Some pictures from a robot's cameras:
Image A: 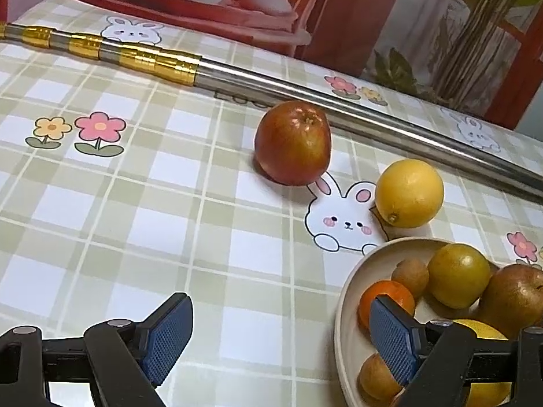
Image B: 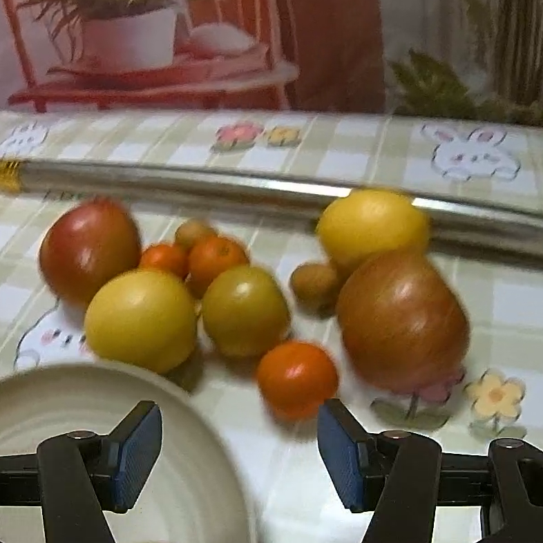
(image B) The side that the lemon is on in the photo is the left.
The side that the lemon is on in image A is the right.
